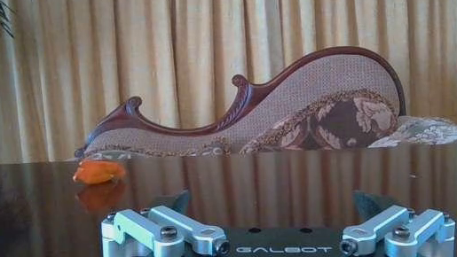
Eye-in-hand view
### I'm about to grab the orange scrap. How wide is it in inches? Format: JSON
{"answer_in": 1.2}

